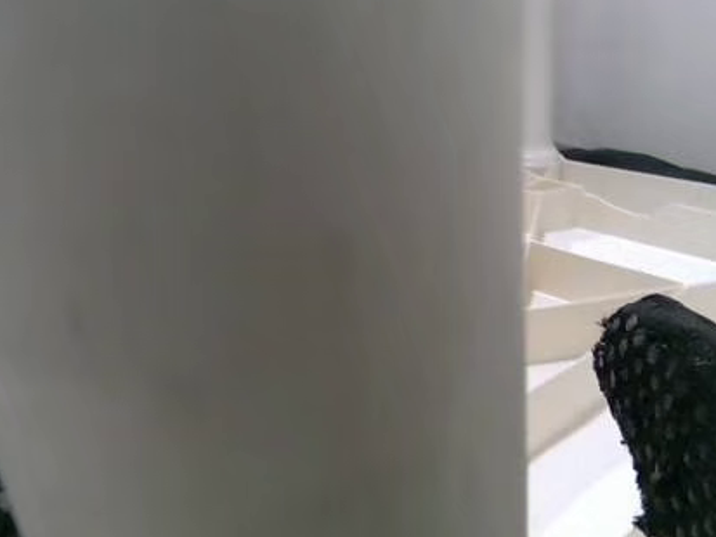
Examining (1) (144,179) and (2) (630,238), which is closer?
(1) (144,179)

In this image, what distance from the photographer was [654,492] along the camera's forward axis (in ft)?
0.271

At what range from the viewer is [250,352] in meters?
0.050

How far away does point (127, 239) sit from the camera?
4.8 cm

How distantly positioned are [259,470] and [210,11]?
34 millimetres

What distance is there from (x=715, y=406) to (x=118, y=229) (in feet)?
0.209

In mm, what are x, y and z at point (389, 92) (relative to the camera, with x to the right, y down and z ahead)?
(2, -12, 48)

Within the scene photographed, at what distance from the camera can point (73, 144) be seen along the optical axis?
47mm

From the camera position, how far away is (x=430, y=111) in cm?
5.0

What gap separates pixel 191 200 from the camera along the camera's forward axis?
0.155 feet

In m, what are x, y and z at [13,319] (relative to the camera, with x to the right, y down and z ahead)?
(-0.027, 0.004, 0.053)

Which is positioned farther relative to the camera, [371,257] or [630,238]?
[630,238]

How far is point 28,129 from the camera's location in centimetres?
4.7

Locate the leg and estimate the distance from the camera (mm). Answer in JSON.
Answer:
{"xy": [236, 272], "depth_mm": 49}

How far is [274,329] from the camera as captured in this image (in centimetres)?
5.0
